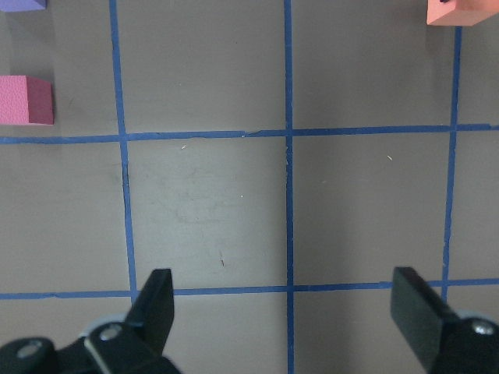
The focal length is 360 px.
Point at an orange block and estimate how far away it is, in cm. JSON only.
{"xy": [454, 12], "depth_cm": 45.4}
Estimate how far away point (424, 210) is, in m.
0.551
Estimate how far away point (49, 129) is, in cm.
52.3
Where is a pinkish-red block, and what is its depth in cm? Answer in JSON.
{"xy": [25, 95], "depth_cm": 46.0}
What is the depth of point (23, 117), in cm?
46.4
